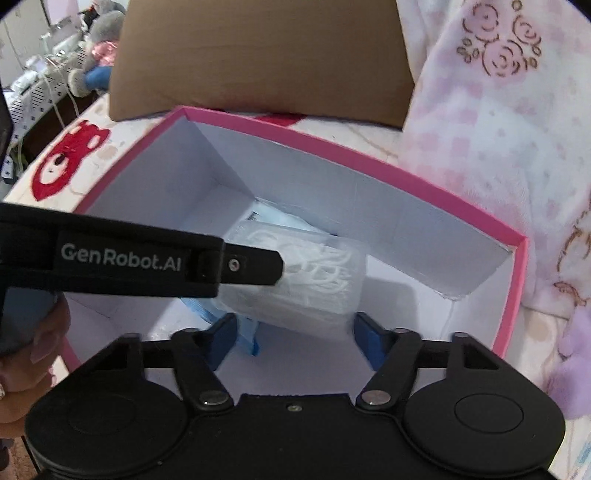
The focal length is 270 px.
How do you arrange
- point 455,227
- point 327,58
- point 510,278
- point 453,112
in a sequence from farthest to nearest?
point 327,58
point 453,112
point 455,227
point 510,278

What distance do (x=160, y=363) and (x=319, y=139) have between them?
145 mm

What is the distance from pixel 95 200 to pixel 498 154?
0.31 m

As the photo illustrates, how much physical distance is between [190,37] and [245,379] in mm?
415

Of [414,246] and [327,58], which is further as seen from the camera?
[327,58]

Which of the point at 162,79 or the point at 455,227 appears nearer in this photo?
the point at 455,227

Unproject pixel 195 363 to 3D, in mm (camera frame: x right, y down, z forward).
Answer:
(-28, 30, 71)

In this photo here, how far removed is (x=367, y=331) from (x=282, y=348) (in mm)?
107

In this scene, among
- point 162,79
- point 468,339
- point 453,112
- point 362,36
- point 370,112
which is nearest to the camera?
point 468,339

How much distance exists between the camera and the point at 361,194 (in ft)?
0.56

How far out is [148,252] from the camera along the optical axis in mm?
69

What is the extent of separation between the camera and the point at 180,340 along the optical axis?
0.08 meters

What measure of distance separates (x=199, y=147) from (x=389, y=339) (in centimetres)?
24.3

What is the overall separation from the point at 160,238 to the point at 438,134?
0.20m

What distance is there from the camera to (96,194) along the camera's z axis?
0.18m

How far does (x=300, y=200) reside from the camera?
223 mm

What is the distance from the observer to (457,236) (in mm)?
142

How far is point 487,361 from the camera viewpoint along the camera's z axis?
2.64 inches

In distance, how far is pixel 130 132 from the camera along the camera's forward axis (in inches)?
15.17

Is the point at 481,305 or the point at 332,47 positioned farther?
the point at 332,47

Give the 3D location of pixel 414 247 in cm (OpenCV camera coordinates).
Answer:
(8.4, -0.6, 17.9)

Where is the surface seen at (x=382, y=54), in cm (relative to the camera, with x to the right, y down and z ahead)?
(9.0, -20.6, 21.4)

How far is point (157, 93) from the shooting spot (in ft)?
1.13
